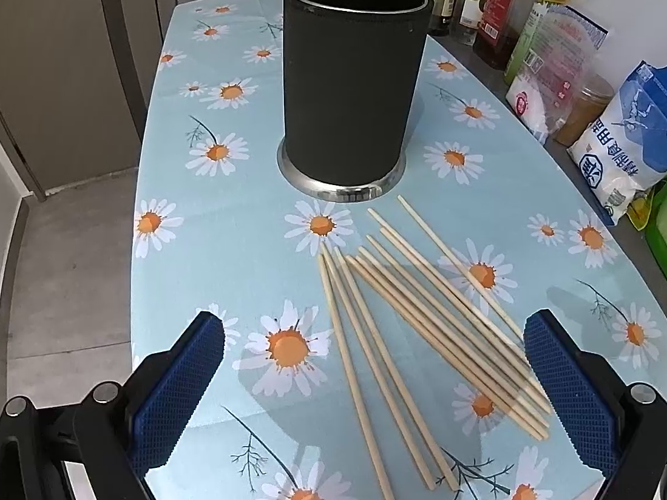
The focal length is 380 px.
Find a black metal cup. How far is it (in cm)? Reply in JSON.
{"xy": [352, 30], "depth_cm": 20.8}
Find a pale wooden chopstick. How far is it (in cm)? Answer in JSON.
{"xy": [332, 307], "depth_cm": 25.0}
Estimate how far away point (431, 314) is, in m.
0.256
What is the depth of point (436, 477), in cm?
18.3
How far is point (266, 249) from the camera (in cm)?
27.5
